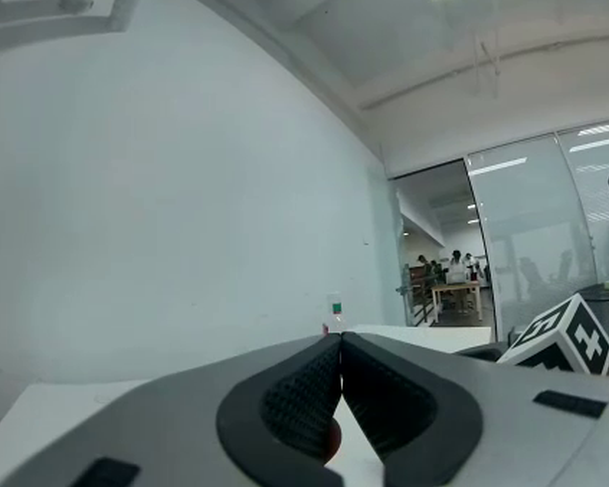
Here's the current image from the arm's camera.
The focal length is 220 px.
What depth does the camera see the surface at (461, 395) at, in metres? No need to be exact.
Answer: 0.05 metres
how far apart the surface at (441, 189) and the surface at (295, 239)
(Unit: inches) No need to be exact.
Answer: 103 inches
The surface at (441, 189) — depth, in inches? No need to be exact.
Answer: 104 inches
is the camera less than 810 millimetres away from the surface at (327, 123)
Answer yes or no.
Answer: no
